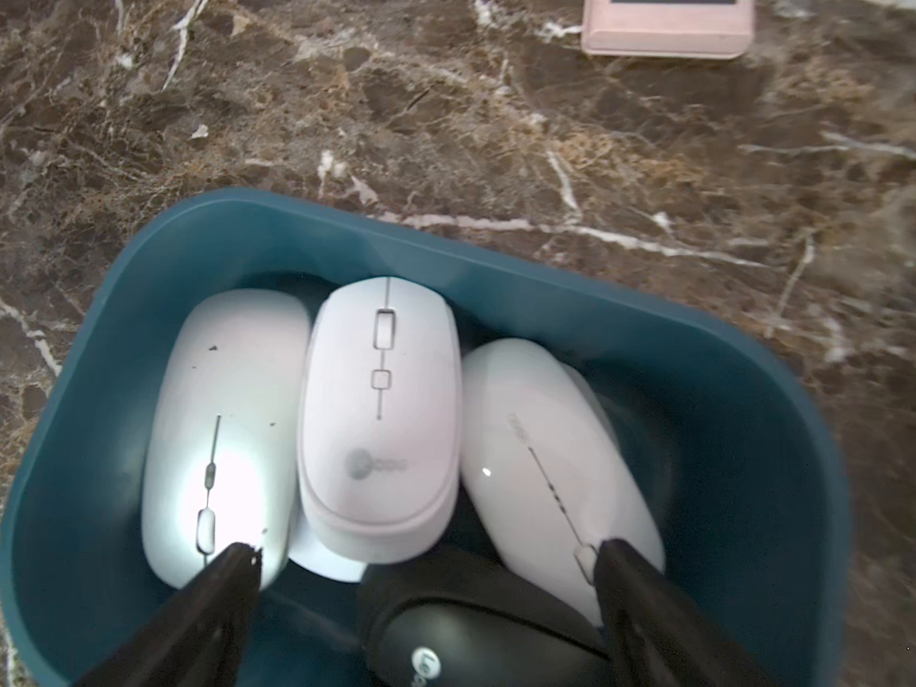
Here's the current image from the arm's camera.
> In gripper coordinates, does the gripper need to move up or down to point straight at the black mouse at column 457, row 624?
Down.
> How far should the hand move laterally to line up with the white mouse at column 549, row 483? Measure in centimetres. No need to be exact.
5 centimetres right.
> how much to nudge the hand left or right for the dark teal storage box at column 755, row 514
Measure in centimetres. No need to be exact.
11 centimetres right.
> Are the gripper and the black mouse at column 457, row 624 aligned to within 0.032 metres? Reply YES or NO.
NO.
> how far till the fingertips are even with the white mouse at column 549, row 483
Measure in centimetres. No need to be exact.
4 centimetres.
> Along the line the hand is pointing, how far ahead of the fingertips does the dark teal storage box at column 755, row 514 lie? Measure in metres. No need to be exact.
0.03 metres.
